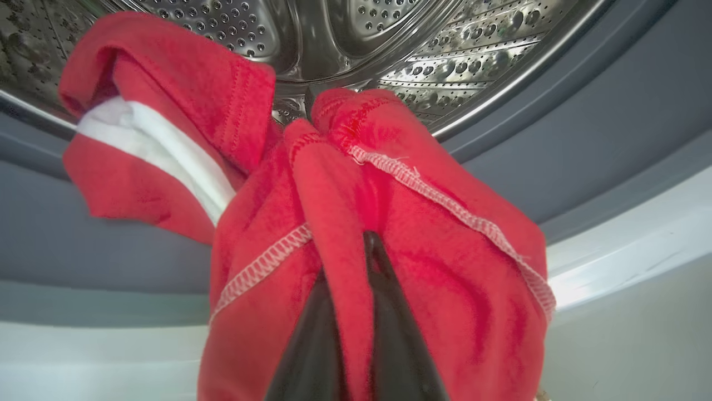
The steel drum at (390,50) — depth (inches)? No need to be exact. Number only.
14
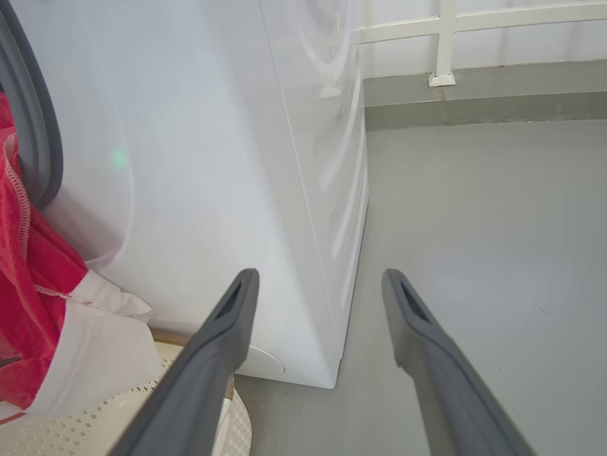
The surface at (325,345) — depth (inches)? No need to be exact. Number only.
13
